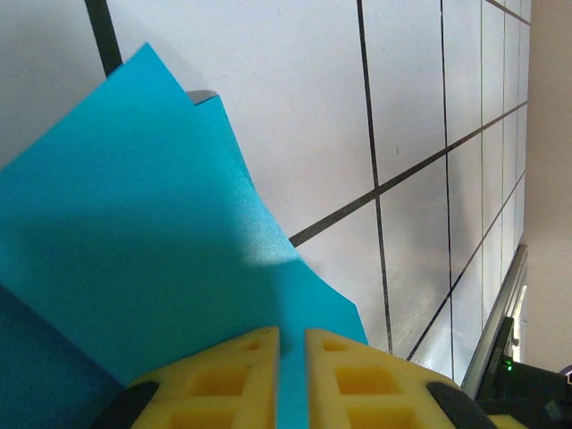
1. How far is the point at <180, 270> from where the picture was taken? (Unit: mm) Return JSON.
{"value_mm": 76}
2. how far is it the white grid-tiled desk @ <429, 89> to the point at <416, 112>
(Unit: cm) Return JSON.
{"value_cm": 2.4}
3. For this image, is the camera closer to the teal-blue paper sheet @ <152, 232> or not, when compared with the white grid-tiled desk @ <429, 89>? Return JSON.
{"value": true}
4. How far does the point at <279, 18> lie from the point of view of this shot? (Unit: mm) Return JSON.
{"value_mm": 98}
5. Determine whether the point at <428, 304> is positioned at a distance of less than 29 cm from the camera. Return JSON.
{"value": true}
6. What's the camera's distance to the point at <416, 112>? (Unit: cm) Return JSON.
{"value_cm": 18.0}
